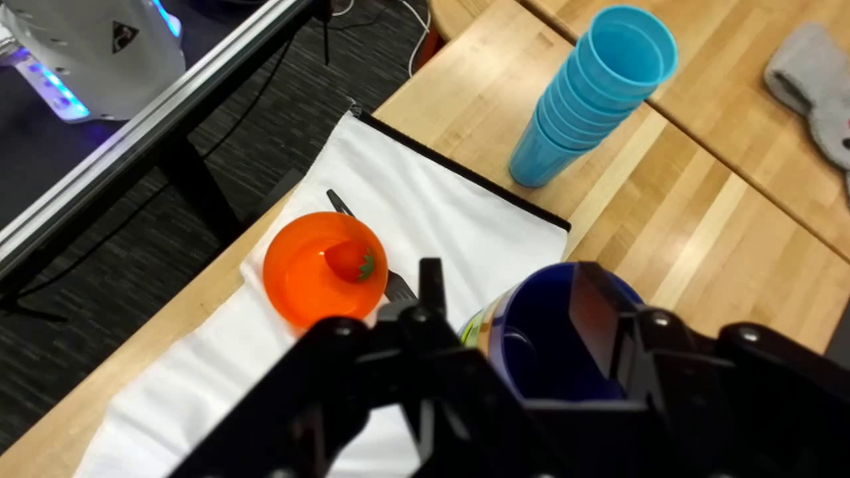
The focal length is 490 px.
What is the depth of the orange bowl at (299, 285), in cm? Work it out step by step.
Actual span ≈ 12.2 cm
Edge pixels: (262, 286), (385, 252)
Apparent span = sqrt((385 - 262)^2 + (286 - 252)^2) = 128 px
Distance from the camera = focal length * actual span / apparent span = 490 * 12.2 / 128 = 46.7 cm
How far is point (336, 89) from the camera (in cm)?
165.8
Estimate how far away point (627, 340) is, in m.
0.13
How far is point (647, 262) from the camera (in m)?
0.58
